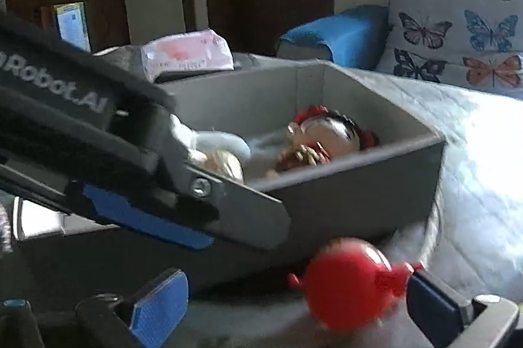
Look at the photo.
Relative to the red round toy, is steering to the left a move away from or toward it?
away from
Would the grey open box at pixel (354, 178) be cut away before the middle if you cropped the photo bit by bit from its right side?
yes
